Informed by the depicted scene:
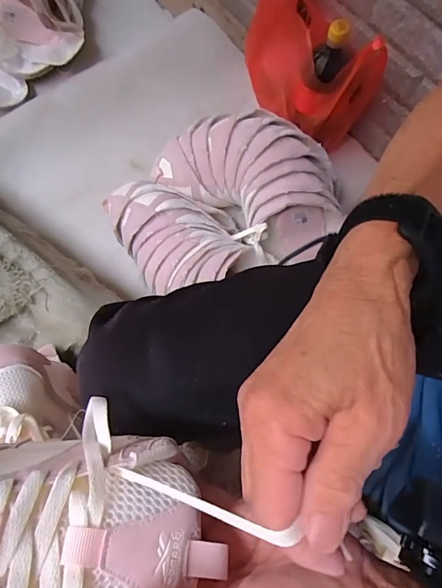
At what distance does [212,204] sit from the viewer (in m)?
0.764

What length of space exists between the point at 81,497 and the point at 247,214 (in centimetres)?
56.2

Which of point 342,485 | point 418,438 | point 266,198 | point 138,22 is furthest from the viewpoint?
point 138,22

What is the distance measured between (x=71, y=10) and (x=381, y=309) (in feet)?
3.359

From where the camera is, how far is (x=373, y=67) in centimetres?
61.4

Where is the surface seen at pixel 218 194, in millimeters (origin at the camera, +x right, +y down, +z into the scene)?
(-6, -177, 754)

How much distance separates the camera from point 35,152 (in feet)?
2.884

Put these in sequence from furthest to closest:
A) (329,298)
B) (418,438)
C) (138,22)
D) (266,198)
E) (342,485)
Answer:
1. (138,22)
2. (266,198)
3. (418,438)
4. (329,298)
5. (342,485)

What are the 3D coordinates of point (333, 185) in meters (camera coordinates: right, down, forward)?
(0.200, -0.194, 0.765)

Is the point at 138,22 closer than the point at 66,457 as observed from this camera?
No

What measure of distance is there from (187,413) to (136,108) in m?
0.845

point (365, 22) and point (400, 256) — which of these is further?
point (365, 22)

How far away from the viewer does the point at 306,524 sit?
172 mm

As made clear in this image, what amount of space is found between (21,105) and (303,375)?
925 mm

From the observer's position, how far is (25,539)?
0.184m

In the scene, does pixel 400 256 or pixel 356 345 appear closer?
pixel 356 345

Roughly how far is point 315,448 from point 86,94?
3.038ft

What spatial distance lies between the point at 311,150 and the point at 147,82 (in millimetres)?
479

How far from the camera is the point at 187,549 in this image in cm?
20.6

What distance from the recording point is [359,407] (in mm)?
164

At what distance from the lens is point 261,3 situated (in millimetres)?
686

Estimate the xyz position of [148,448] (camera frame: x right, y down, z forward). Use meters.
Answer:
(-0.040, 0.085, 0.230)

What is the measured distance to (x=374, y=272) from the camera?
187 mm
